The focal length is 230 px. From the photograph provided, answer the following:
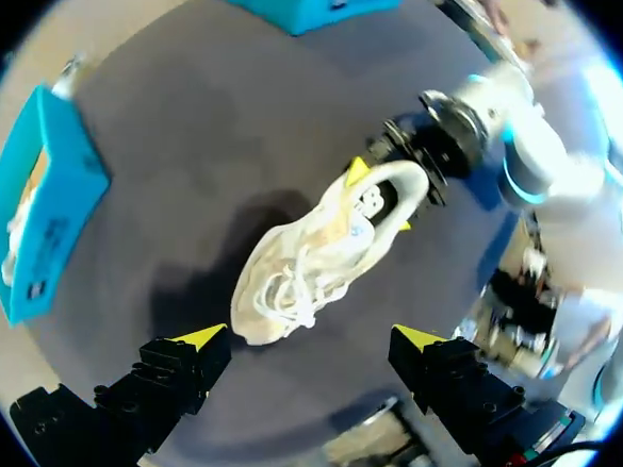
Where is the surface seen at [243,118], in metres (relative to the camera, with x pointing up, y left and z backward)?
(0.169, 0.099, -0.288)

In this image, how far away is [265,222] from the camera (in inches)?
11.76

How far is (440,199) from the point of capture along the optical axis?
0.263 m

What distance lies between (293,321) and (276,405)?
227 mm

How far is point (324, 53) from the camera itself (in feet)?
1.012

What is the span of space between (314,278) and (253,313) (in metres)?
0.080

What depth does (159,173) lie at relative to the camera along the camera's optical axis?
0.266 metres

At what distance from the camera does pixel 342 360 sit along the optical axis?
12.78 inches

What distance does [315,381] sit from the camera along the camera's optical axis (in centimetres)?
31.7

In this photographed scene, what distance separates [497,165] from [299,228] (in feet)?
1.710

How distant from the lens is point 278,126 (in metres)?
0.298

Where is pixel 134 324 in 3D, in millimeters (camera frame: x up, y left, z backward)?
(-144, 287, -258)

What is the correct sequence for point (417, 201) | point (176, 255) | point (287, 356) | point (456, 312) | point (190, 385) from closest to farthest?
point (190, 385) → point (417, 201) → point (176, 255) → point (287, 356) → point (456, 312)

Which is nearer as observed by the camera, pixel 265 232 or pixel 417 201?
pixel 417 201

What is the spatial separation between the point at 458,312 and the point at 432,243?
0.566 feet

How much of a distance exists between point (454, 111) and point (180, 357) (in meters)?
0.341

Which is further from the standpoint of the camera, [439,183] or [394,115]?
[394,115]

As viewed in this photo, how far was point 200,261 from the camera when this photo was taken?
282 millimetres

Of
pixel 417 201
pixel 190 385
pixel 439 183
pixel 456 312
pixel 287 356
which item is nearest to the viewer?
pixel 190 385

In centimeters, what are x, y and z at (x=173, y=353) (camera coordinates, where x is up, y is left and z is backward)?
(-4.4, 5.1, -6.3)

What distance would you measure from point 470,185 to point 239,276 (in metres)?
0.459

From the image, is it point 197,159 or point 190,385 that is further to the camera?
point 197,159

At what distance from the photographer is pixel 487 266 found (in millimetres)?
387
